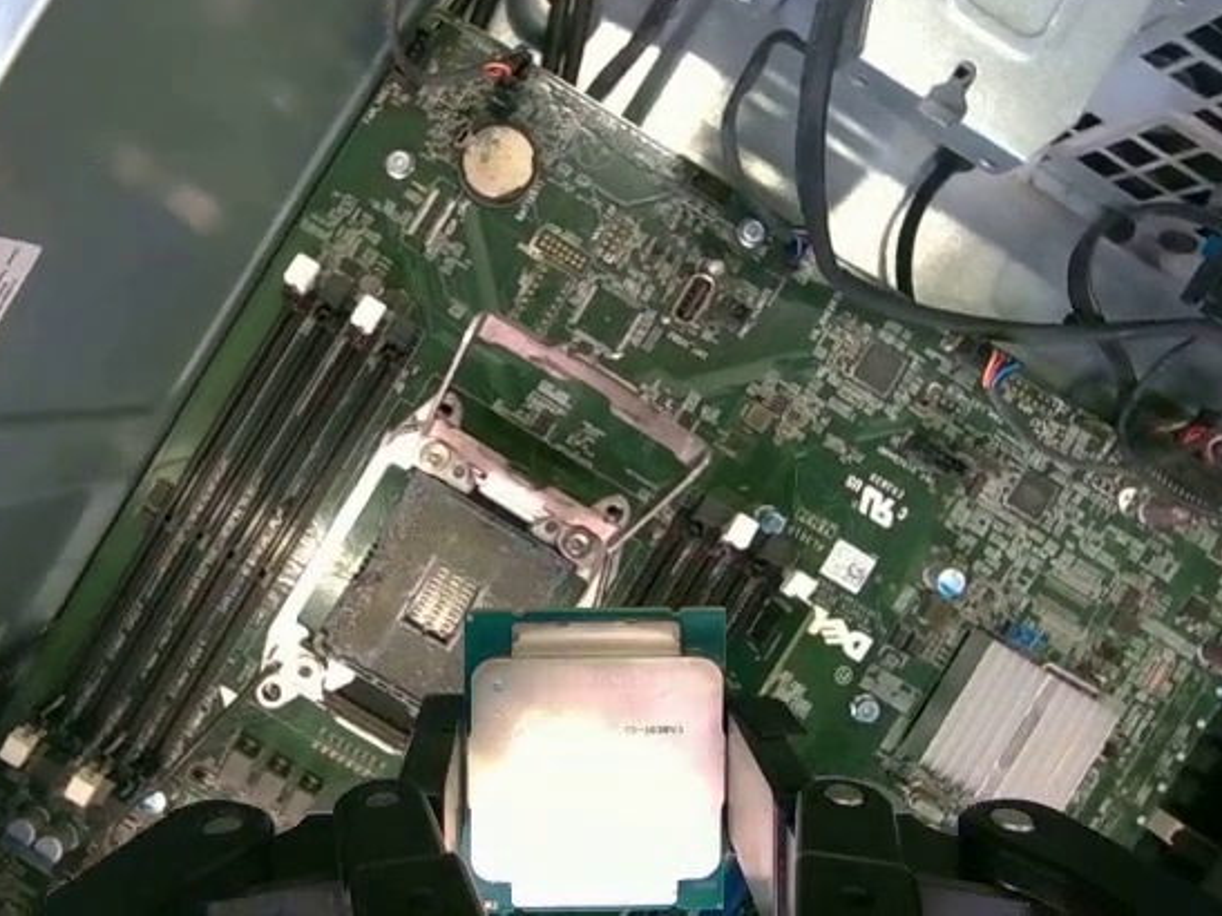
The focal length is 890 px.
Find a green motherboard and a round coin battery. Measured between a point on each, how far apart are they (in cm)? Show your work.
Green motherboard: at (883, 517), depth ≈ 25.6 cm
Round coin battery: at (497, 164), depth ≈ 24.5 cm
Gap across the image ≈ 14.9 cm
Depth gap = 25.6 − 24.5 = 1.1 cm
Total distance = √(gap across the image² + depth gap²) = √(14.9² + 1.1²) = 14.9 cm
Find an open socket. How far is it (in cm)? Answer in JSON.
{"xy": [425, 593], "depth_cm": 25.0}
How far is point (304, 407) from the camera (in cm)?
25.0
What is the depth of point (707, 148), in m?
0.266
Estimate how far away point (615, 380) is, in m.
0.253
